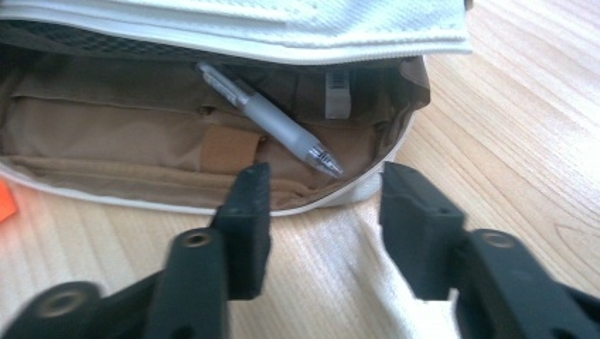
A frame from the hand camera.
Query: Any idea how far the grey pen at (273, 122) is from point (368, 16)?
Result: About 6.5 cm.
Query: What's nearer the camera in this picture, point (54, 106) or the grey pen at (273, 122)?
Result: The grey pen at (273, 122).
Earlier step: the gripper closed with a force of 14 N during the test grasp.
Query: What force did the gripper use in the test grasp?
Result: 14 N
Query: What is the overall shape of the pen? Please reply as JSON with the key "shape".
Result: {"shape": "long, thin cylinder with a tapered tip"}
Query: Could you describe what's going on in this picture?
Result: An open pouch with a brown lining sits on a light wood-grain surface, and a pen with a translucent grey barrel lies inside it. Two dark gripper fingers reach in from the bottom of the view, and a bit of something orange shows at the left edge.
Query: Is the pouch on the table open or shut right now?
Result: The pouch is open, with its brown lining showing.
